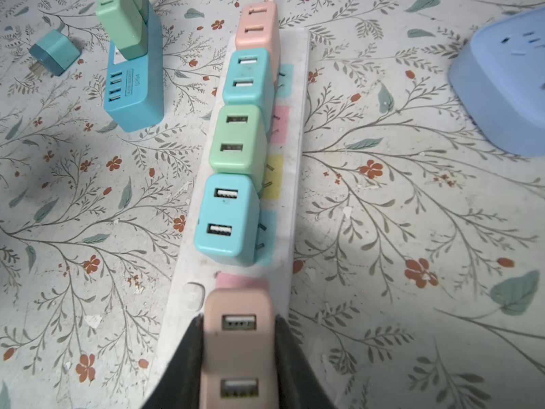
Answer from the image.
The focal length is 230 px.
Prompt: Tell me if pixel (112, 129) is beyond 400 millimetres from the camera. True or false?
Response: false

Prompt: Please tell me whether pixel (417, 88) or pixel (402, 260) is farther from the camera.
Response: pixel (417, 88)

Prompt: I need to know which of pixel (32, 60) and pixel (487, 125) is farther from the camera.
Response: pixel (32, 60)

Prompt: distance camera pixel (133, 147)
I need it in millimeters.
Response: 222 millimetres

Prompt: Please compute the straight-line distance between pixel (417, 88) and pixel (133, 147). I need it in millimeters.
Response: 273 millimetres

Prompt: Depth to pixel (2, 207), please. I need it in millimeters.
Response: 211 millimetres

